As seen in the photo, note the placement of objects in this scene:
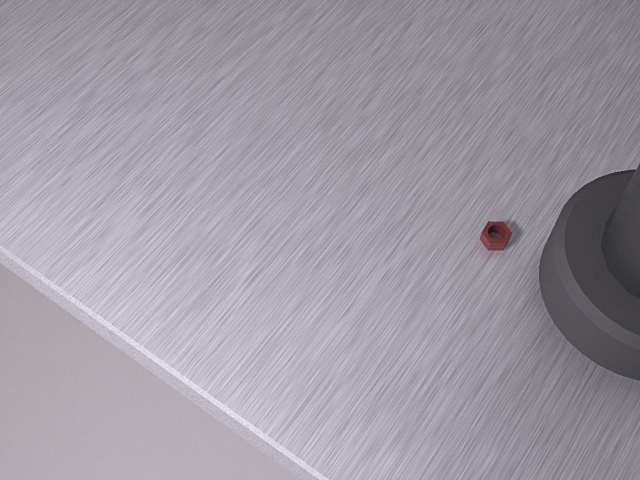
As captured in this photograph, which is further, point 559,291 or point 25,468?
point 25,468

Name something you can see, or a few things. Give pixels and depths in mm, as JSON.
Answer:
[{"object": "nut", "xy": [499, 229], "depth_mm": 393}]

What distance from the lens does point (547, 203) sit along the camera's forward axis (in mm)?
405

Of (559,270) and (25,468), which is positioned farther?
(25,468)

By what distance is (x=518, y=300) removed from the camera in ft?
1.235

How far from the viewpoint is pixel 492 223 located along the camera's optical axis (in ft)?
1.281

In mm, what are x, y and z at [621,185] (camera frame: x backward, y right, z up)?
(-366, 138, 25)

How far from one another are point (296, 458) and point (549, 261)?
14.2 centimetres

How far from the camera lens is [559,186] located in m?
0.410

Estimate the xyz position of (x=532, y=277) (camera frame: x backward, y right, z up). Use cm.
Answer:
(-38.3, 10.2, -1.8)

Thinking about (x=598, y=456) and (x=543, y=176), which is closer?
(x=598, y=456)

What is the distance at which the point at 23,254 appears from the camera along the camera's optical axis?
39.0 centimetres

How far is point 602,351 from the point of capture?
13.56 inches

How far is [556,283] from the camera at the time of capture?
1.153 feet

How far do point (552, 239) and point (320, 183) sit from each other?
0.395 ft

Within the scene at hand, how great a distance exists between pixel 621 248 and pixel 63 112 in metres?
0.295

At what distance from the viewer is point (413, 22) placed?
1.545 feet

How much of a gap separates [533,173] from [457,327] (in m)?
0.099
